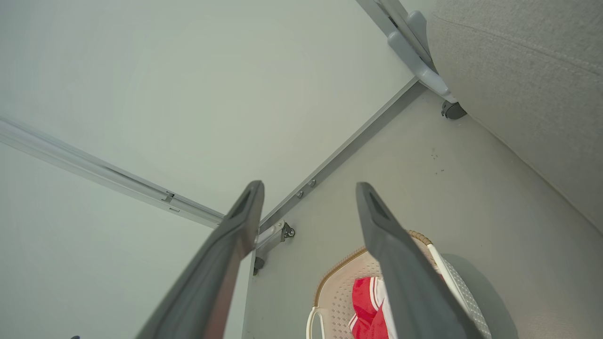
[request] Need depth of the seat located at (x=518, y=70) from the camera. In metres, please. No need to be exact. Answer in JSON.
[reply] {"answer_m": 0.22}
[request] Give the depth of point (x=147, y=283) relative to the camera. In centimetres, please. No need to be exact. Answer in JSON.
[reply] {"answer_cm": 68}
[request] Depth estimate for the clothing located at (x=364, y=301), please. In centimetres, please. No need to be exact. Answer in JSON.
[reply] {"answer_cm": 48}
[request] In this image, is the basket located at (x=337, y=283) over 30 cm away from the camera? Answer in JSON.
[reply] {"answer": true}
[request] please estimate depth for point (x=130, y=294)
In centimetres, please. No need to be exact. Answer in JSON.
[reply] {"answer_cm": 64}
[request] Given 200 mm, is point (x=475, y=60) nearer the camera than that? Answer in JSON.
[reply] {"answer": false}
